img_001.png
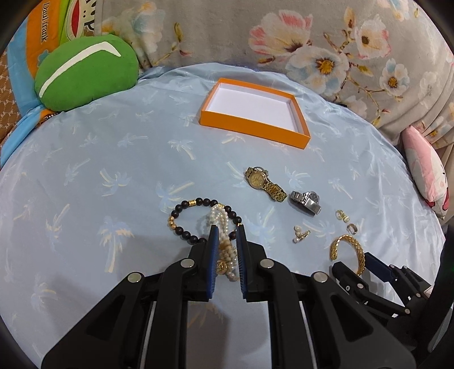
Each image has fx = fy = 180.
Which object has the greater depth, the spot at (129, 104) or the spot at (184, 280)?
the spot at (129, 104)

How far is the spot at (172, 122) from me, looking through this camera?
28.8 centimeters

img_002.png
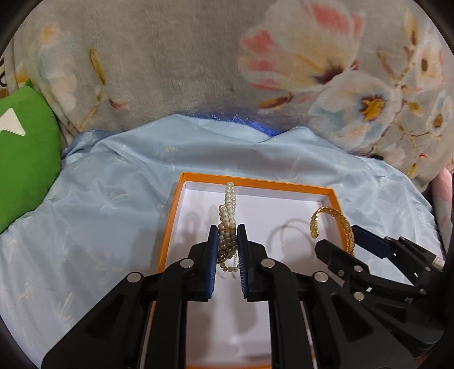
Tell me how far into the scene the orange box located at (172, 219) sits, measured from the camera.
16.9 centimeters

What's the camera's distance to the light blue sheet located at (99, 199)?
18.7 centimeters

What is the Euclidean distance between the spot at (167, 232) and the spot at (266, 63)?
24.0 centimeters

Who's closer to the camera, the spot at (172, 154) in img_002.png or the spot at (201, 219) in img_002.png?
the spot at (201, 219) in img_002.png

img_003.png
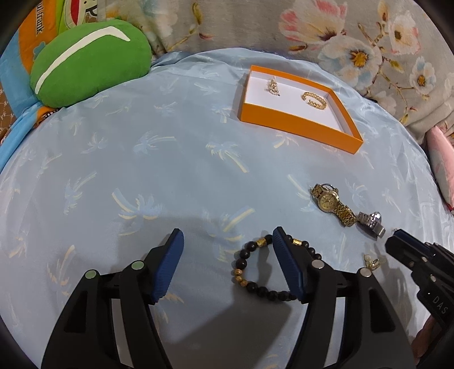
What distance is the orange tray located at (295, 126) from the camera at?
22.4 centimeters

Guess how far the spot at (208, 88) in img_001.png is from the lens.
41.1 centimeters

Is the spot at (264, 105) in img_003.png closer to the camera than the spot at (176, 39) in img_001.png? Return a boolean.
true

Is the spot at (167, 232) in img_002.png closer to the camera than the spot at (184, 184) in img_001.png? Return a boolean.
true

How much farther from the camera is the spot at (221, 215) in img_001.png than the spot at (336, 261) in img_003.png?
4.6 centimeters

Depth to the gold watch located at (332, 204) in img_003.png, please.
15.1 centimeters

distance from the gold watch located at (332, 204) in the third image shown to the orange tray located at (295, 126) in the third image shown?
12.6 centimeters

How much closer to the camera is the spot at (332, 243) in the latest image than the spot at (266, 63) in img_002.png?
5.9 centimeters

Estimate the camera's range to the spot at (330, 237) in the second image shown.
19.5 centimeters

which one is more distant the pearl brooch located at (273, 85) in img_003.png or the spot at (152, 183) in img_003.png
the pearl brooch located at (273, 85) in img_003.png

